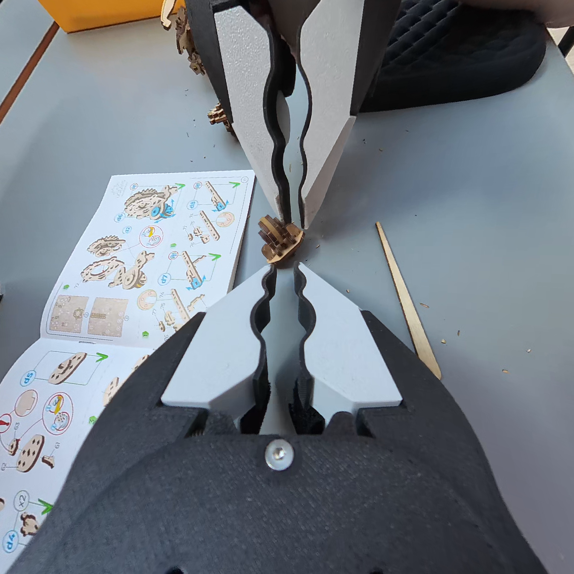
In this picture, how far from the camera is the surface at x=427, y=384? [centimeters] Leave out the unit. 6.8
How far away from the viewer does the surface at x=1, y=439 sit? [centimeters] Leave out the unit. 14.6
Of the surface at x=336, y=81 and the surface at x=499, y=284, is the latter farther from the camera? yes
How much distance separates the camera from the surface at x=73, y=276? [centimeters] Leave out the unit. 18.9
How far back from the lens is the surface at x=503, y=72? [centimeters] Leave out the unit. 18.5
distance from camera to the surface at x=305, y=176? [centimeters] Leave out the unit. 13.3
